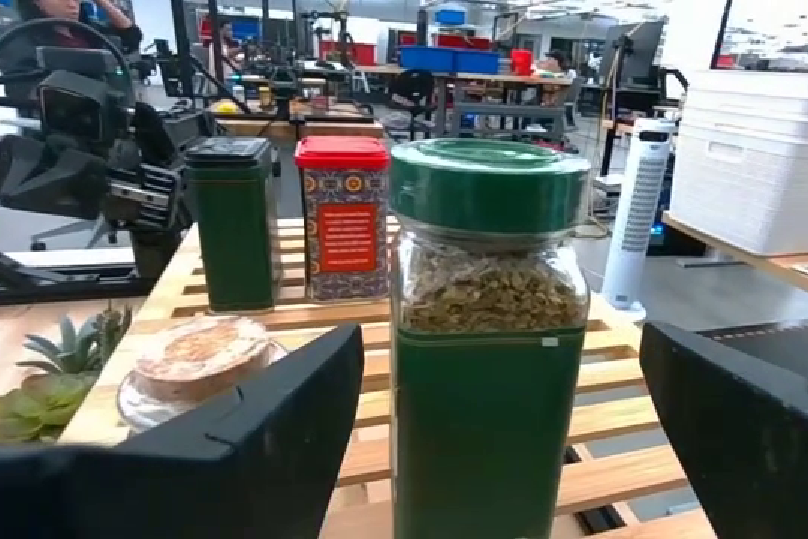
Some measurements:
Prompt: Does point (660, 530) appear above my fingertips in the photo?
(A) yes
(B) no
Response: B

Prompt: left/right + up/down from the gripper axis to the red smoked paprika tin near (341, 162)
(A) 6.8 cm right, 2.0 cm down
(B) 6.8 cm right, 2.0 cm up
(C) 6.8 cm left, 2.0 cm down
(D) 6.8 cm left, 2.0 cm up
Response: D

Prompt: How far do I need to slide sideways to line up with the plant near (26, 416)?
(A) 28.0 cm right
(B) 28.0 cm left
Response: B

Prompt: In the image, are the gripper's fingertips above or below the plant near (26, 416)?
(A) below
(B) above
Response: B

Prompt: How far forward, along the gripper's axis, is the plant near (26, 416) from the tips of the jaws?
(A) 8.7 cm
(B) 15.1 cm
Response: B

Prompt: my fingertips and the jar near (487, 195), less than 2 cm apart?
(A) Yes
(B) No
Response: B

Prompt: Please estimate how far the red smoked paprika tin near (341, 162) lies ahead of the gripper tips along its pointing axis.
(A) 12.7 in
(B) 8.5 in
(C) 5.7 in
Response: C

